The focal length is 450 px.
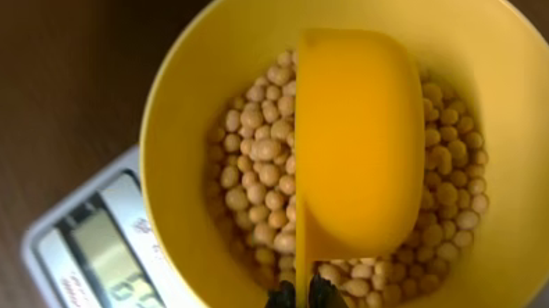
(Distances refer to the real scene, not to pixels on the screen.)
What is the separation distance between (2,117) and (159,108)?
132mm

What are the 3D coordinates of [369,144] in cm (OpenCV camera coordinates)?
(2.1, -0.2, 10.1)

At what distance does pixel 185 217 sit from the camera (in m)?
0.153

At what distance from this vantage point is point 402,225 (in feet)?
0.338

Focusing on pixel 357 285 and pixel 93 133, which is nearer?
pixel 357 285

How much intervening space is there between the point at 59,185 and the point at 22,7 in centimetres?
10.3

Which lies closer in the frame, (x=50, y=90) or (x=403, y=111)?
(x=403, y=111)

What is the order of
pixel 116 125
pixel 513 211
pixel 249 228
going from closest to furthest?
pixel 513 211, pixel 249 228, pixel 116 125

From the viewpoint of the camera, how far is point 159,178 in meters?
0.146

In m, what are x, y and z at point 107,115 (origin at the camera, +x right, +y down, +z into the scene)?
(-0.082, -0.019, 0.225)

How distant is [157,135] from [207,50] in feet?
0.110

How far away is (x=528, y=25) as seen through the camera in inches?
5.20

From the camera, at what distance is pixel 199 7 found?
23.6 cm

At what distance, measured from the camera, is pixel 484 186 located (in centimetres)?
15.3

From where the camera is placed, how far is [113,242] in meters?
0.188

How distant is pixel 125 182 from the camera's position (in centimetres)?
19.2

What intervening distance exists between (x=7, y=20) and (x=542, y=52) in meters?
0.254

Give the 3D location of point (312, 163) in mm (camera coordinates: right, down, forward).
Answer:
(9, 2, 101)

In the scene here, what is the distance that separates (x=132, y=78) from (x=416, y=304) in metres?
0.169

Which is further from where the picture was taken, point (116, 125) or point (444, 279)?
point (116, 125)

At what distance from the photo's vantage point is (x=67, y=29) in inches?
9.50

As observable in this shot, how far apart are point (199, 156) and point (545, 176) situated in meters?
0.115

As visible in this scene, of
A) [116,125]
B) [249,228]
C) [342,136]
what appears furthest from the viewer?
[116,125]
